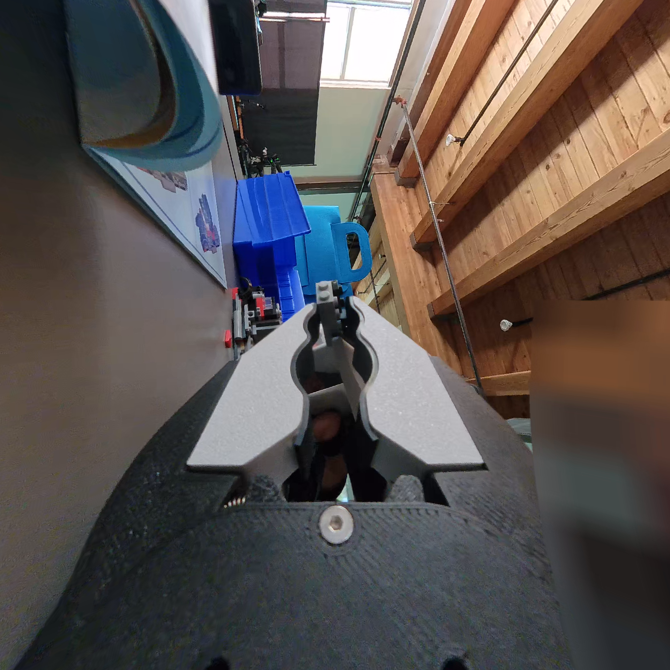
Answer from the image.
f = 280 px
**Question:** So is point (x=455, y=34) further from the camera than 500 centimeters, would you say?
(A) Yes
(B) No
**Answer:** B

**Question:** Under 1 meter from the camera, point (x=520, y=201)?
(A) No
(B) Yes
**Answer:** A

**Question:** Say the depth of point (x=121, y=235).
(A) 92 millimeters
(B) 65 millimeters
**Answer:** A

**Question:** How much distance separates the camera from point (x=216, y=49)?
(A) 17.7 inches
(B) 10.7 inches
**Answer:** B

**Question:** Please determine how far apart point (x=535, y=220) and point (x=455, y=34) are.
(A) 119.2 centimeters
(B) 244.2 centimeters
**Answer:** B

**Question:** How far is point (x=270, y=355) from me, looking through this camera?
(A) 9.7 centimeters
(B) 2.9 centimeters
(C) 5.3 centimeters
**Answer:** A

